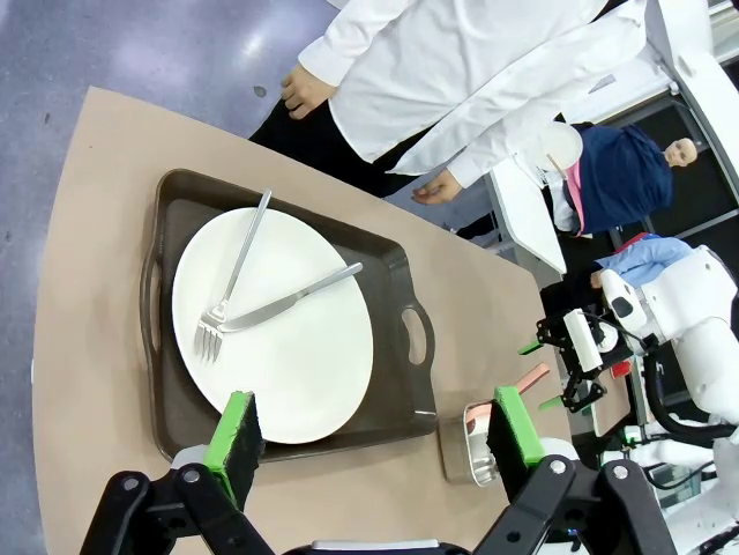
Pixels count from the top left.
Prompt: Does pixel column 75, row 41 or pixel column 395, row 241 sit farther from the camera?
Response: Pixel column 75, row 41.

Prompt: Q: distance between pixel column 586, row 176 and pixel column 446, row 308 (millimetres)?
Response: About 1821 mm.

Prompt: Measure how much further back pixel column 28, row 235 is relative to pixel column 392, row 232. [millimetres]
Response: About 234 mm.

